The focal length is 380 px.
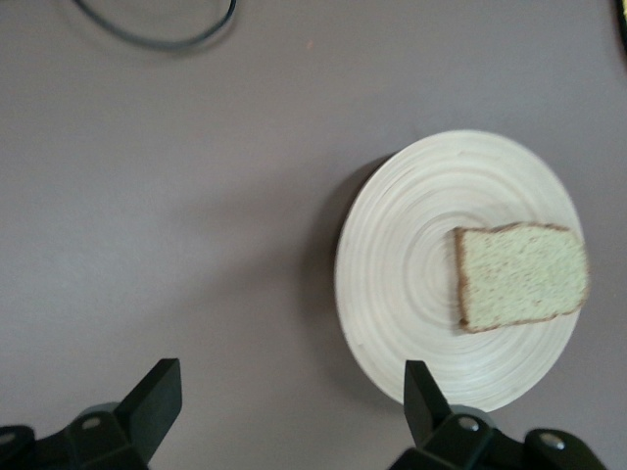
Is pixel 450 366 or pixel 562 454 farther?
pixel 450 366

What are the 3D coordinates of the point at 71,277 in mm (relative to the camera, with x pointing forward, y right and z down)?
(338, -221, 34)

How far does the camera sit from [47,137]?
1.084 ft

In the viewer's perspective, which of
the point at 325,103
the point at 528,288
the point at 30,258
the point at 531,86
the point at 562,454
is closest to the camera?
the point at 562,454

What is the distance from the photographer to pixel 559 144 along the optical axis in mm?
481

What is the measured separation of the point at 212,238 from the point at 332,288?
13.6 cm

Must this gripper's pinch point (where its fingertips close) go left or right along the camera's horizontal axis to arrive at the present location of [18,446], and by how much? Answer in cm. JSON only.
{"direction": "left", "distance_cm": 6.5}

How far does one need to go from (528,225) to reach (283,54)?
12.78 inches

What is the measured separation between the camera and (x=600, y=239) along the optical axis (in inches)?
19.87

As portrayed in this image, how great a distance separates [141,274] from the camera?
0.354 meters

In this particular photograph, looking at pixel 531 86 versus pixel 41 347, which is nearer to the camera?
pixel 41 347

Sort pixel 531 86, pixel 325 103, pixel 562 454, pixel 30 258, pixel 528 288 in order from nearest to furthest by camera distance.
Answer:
pixel 562 454, pixel 30 258, pixel 325 103, pixel 528 288, pixel 531 86

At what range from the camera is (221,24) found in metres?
0.359

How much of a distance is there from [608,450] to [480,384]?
0.867 ft

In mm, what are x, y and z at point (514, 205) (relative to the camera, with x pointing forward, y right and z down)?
(433, 227, -39)

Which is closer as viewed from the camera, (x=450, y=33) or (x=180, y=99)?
(x=180, y=99)

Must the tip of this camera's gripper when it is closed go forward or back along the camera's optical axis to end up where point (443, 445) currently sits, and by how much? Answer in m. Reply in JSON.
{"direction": "back", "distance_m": 0.068}

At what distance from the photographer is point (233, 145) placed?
373 mm

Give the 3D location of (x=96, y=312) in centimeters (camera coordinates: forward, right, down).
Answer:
(34.5, -20.1, 6.7)

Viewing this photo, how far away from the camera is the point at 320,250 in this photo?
402 millimetres

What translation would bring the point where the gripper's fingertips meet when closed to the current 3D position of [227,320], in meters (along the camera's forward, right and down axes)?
(0.212, -0.078, 0.019)

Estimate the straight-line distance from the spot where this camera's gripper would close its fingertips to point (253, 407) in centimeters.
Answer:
25.3

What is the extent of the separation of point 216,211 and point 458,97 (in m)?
0.304

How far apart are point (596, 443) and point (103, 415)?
63.7 cm

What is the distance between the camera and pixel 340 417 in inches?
16.25

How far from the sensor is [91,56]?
33.7cm

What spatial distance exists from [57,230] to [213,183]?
142 millimetres
